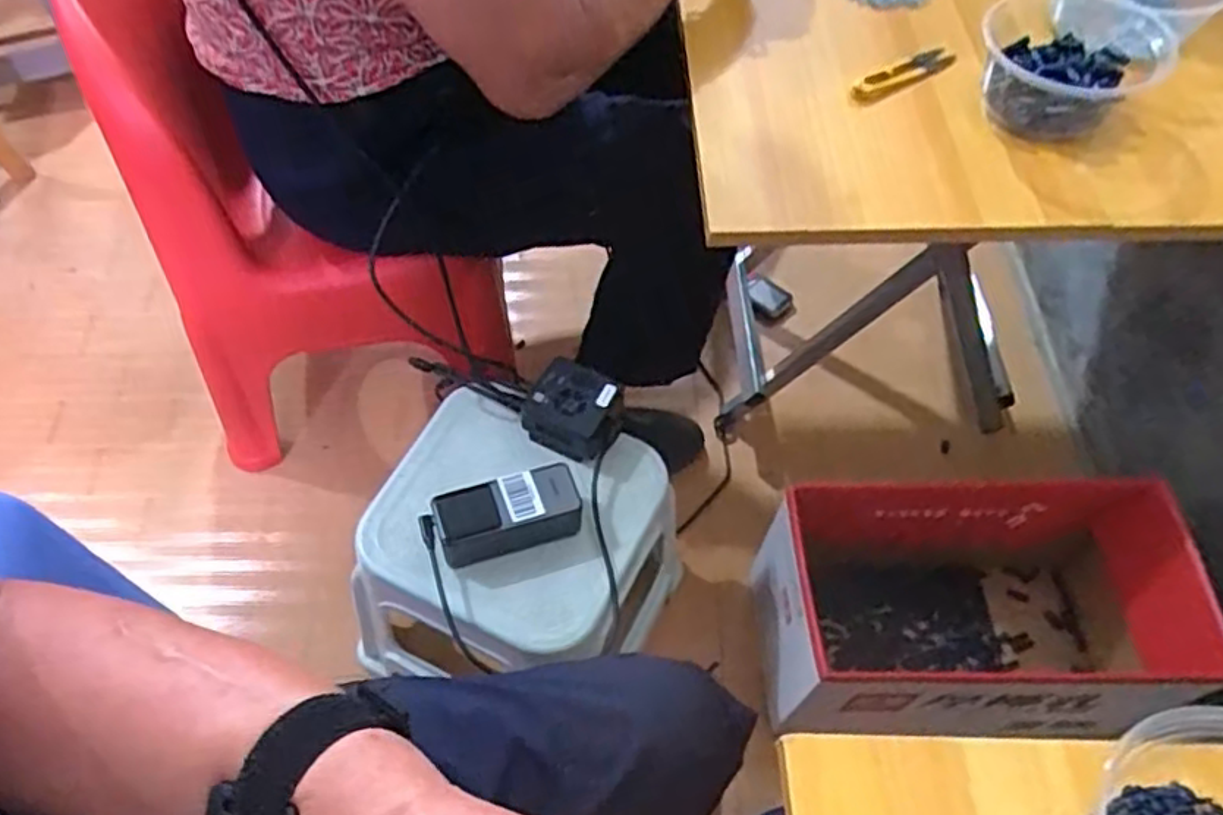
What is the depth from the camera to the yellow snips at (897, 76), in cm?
73.8
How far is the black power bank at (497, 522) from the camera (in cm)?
78.1
